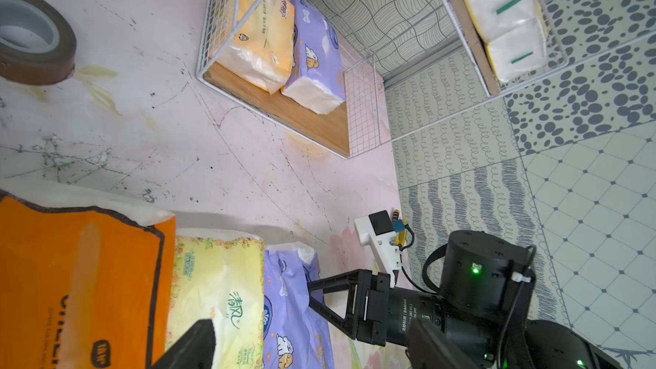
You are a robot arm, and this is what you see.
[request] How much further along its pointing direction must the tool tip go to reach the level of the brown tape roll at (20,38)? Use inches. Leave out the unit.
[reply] 5.9
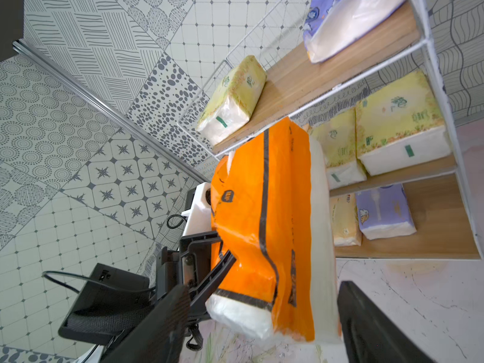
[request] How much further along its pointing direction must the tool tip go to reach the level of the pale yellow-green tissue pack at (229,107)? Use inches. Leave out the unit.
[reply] 8.8
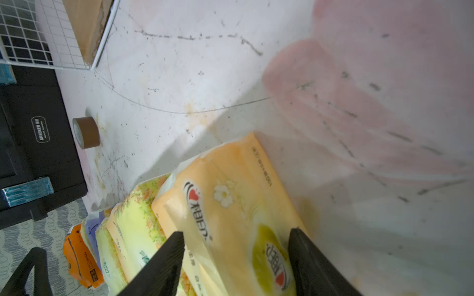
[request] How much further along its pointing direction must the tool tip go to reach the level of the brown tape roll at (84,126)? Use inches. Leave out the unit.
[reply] 8.6
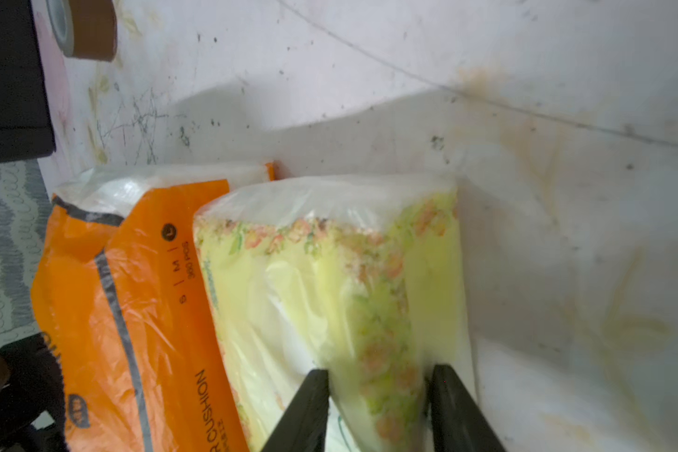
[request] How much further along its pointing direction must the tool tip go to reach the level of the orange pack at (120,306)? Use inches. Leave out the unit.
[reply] 0.9
